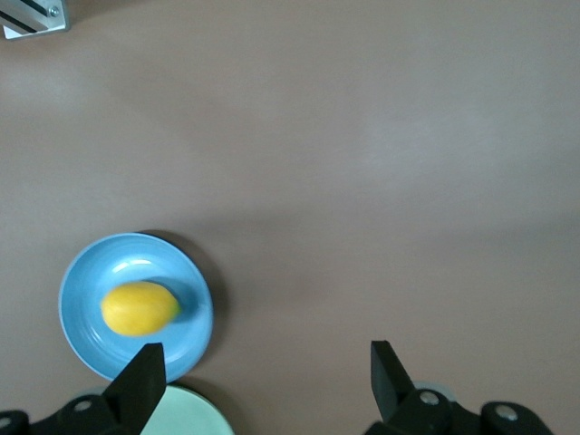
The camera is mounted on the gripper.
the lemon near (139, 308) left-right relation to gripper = Left
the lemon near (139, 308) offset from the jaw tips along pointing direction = 23.1cm
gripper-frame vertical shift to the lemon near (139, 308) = Down 7.0cm
